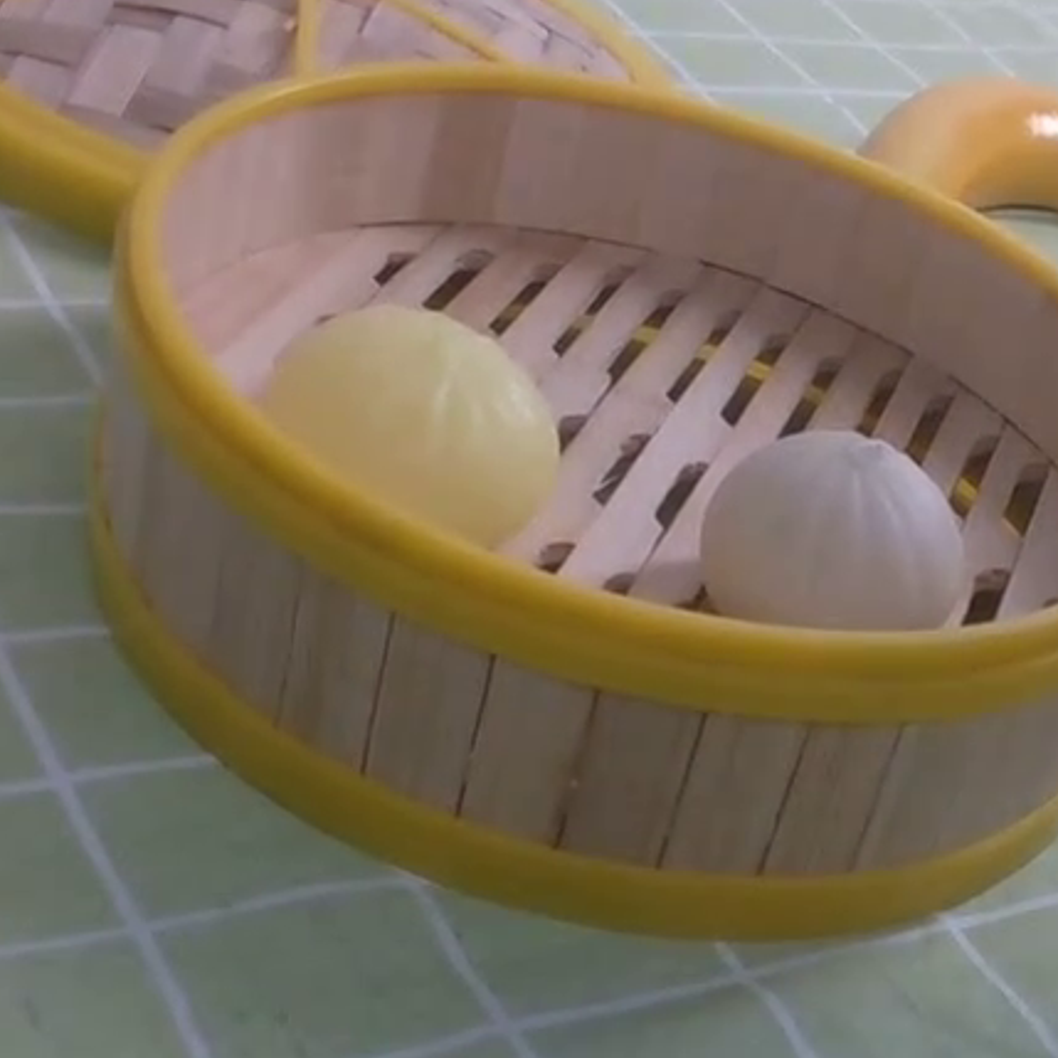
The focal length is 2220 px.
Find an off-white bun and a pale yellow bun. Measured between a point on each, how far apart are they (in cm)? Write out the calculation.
Off-white bun: pixel (832, 531), depth ≈ 40.7 cm
Pale yellow bun: pixel (410, 425), depth ≈ 40.0 cm
Gap across the image ≈ 7.8 cm
Depth gap = 40.7 − 40.0 = 0.7 cm
Total distance = √(gap across the image² + depth gap²) = √(7.8² + 0.7²) = 7.8 cm
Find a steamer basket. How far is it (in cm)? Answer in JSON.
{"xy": [529, 736], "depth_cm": 37.3}
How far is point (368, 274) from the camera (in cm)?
49.8
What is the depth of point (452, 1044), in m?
0.363
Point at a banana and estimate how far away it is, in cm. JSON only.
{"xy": [1034, 149], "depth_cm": 68.3}
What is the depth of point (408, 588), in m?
0.362
